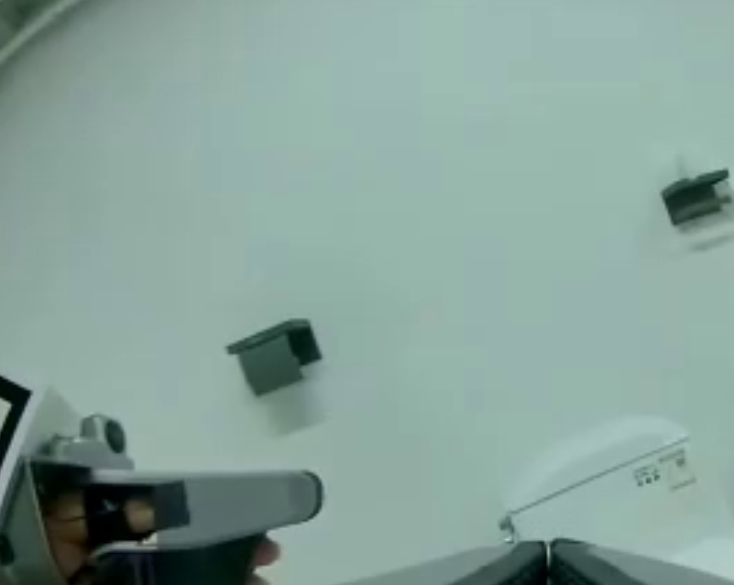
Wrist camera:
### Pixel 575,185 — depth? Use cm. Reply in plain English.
Approximately 94.1 cm.

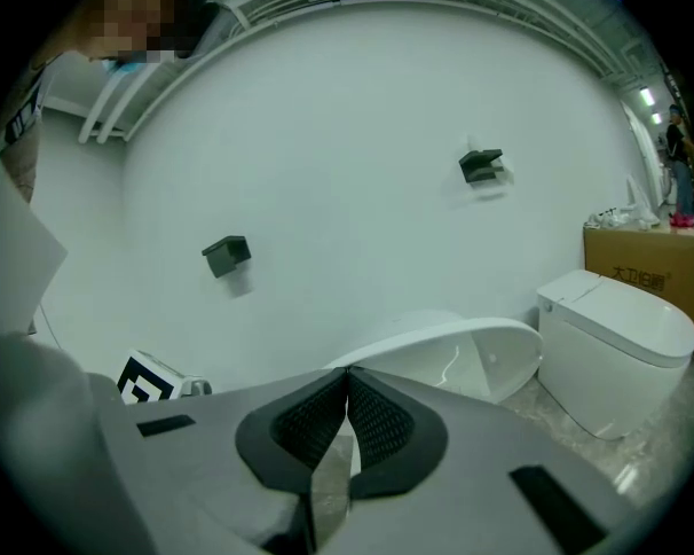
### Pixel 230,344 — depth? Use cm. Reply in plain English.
Approximately 79.5 cm.

